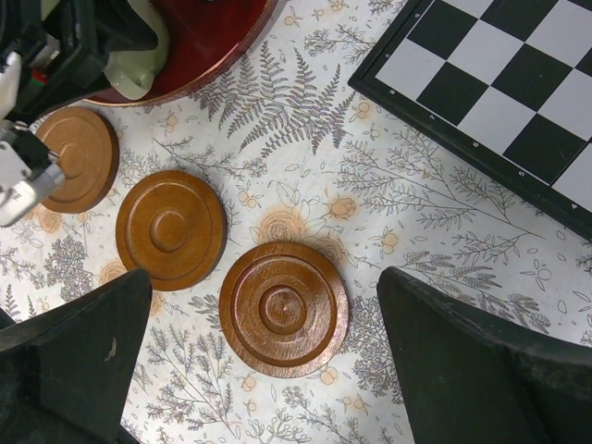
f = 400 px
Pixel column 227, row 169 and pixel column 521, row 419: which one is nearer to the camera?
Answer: pixel column 521, row 419
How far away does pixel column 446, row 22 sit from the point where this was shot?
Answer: 301 millimetres
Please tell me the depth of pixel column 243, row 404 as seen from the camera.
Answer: 335 millimetres
